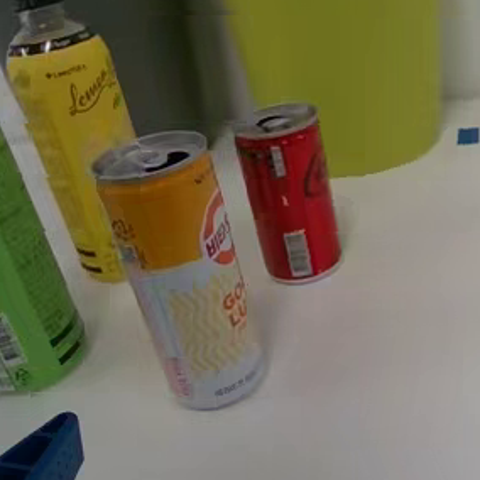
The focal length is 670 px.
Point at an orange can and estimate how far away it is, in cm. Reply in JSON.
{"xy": [188, 272], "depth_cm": 29.9}
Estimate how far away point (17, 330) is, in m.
0.355
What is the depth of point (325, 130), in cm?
54.2
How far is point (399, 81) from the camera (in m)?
0.529
